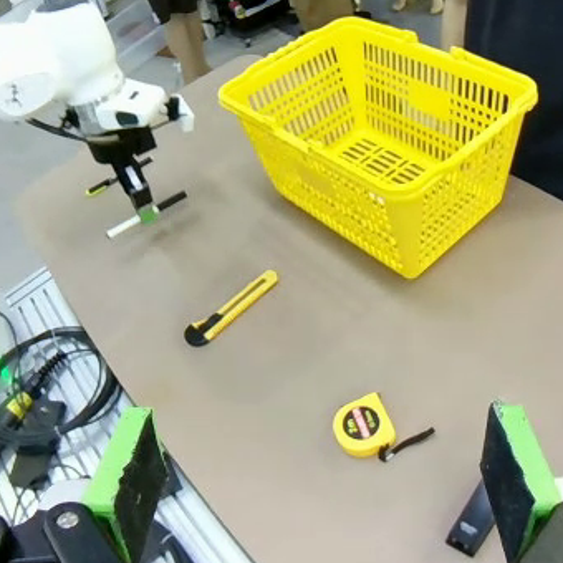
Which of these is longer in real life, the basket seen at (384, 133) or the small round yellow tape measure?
basket
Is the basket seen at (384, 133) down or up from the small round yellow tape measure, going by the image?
up
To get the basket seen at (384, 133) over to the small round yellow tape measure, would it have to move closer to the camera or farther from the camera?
closer
